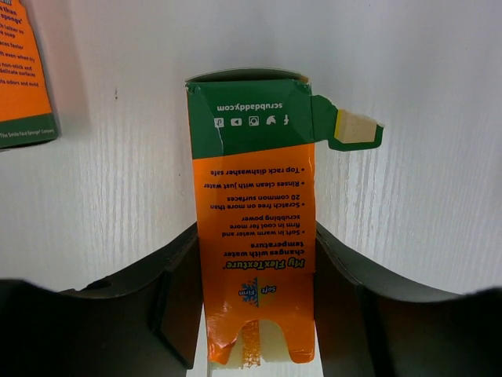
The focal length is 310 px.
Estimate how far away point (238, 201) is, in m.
0.113
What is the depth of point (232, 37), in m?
0.168
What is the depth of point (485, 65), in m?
0.171
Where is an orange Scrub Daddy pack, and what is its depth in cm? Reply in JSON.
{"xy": [27, 118], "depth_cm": 15.5}
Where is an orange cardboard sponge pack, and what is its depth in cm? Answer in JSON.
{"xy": [259, 121], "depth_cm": 10.8}
